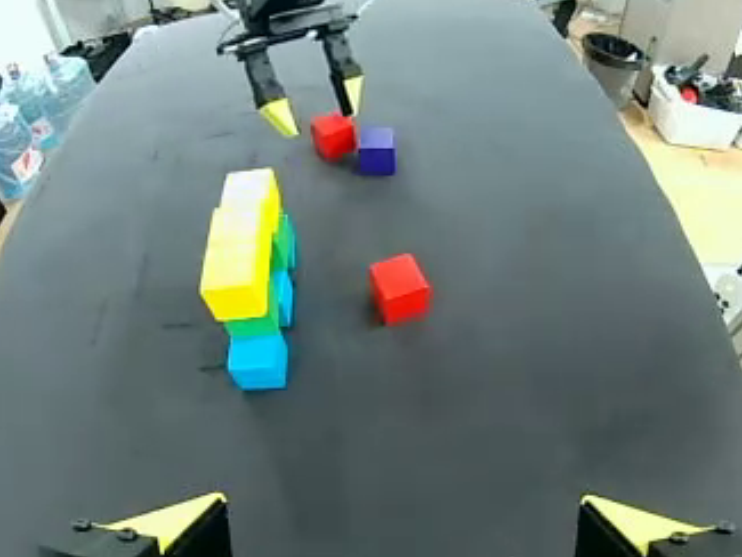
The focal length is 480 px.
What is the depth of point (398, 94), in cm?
47.7
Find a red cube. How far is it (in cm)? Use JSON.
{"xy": [396, 281], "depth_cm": 30.7}
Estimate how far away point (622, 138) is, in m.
0.439
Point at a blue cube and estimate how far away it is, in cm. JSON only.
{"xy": [254, 357], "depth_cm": 27.9}
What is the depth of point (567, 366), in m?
0.306
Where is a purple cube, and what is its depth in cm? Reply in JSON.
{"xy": [375, 140], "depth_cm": 38.5}
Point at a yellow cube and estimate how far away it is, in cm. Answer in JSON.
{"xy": [234, 270], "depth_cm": 23.8}
